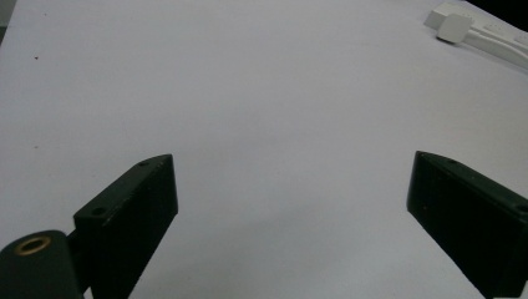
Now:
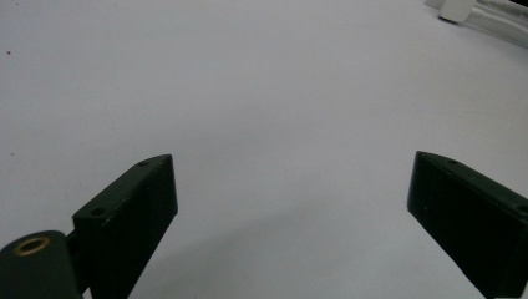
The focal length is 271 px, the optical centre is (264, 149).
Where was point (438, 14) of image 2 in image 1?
[436, 34]
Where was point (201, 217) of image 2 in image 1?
[197, 211]
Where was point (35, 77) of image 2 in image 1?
[57, 81]
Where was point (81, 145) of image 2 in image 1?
[95, 142]
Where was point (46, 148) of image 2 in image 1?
[64, 144]
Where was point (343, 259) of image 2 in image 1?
[324, 256]
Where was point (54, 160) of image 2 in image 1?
[71, 154]
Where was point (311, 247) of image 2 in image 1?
[296, 243]
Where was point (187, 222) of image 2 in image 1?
[185, 215]
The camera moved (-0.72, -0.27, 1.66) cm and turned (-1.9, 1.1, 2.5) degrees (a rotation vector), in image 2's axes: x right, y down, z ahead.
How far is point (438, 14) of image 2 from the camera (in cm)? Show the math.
In image 1: (436, 34)
Lens distortion: small
With the camera's turn undone = (436, 34) rotated by (1.9, -1.1, -2.5) degrees = (426, 17)
Shift in x = 426 - 438 = -12 px
Pixels from centre = 426 - 264 = 162 px
Depth = (focal length * move right - pixels from centre * move ahead) / shift = (271 * (-0.72) - 162 * 1.66) / (-12) = (-195.12 - 268.92) / (-12) = -464.04 / (-12) = 38.7 cm
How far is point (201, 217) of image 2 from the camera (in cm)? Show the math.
In image 1: (197, 211)
Lens distortion: small
With the camera's turn undone = (197, 211) rotated by (1.9, -1.1, -2.5) degrees = (195, 205)
Shift in y = 205 - 217 = -12 px
Pixels from centre = 205 - 149 = 56 px
Depth = (focal length * move down - pixels from centre * move ahead) / shift = (271 * (-0.27) - 56 * 1.66) / (-12) = (-73.17 - 92.96) / (-12) = -166.13 / (-12) = 13.8 cm
